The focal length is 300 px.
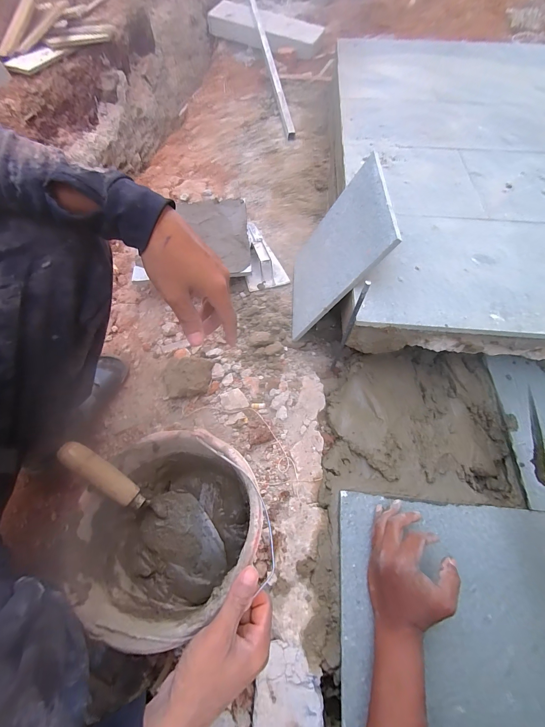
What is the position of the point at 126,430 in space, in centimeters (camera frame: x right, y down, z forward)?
(-29.9, 13.7, 61.0)

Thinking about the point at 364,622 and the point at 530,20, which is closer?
the point at 364,622

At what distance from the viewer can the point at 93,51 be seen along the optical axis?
1.614m

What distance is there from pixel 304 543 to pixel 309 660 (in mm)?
132

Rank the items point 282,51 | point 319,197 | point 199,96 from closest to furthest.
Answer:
point 319,197, point 199,96, point 282,51

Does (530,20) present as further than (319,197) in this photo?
Yes

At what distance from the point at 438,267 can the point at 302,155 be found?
85.4cm

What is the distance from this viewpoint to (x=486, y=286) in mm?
541

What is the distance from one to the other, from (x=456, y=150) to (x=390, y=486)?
0.878 metres

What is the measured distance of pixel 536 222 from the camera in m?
0.635

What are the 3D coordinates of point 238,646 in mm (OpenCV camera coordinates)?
(-31, 256, 270)

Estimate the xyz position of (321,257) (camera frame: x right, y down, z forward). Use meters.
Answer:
(0.110, -0.236, 0.667)

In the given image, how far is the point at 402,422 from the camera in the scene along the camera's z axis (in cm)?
56.2

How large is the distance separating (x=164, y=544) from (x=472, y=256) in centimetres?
73.7

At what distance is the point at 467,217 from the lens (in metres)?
0.641

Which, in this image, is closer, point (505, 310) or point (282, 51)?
point (505, 310)

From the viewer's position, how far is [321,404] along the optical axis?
0.581 metres

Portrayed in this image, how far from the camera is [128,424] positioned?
0.615 m

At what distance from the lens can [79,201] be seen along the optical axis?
0.801 ft

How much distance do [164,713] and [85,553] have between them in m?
0.210

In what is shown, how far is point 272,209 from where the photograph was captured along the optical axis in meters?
0.979

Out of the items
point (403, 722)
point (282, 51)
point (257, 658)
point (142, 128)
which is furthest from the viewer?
point (142, 128)

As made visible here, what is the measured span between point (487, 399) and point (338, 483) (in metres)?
0.344
